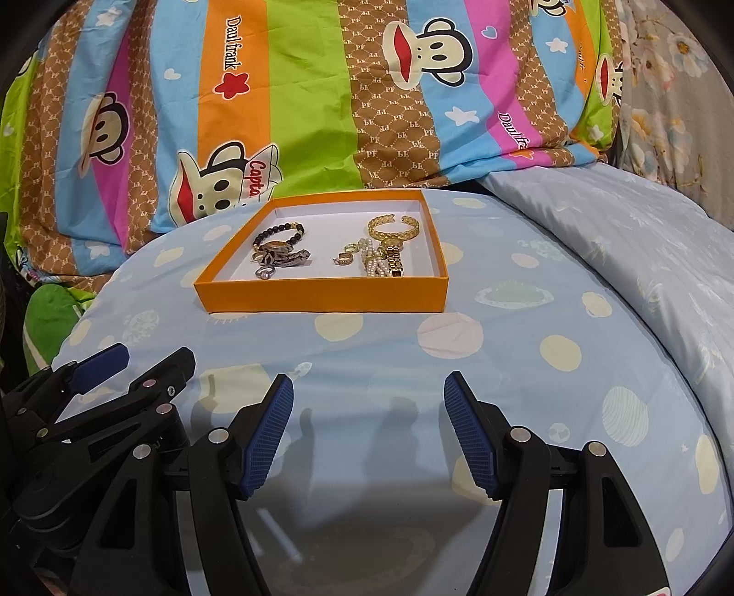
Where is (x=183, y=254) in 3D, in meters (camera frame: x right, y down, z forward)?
(-0.252, -0.073, 0.322)

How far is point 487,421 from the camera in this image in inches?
3.17

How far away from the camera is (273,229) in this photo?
335 millimetres

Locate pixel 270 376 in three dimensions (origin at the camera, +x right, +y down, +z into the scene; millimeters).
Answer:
(-63, 43, 171)

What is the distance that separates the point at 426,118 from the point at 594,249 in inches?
14.18

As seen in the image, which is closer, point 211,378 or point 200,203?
point 211,378

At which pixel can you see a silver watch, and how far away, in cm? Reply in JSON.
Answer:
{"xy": [285, 258], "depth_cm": 27.0}

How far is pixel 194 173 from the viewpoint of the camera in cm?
37.1

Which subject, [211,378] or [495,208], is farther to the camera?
[495,208]

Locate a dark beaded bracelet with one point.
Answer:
[277, 229]

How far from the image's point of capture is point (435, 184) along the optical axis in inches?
16.74

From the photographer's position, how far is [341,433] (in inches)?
5.59

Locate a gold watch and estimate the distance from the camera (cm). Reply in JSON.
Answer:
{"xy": [393, 259], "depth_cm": 26.0}

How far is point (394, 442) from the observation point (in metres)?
0.136

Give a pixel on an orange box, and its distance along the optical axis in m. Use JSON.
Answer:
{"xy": [321, 298], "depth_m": 0.208}

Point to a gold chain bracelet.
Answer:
(395, 227)

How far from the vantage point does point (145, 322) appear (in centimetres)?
22.3

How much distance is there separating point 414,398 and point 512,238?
24.1 cm

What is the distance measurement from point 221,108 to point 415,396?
1.740ft

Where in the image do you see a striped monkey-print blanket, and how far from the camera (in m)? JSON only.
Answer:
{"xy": [298, 92], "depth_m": 0.386}

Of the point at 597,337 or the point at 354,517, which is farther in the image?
the point at 597,337

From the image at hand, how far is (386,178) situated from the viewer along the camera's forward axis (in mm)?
444

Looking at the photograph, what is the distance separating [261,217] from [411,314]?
242 mm
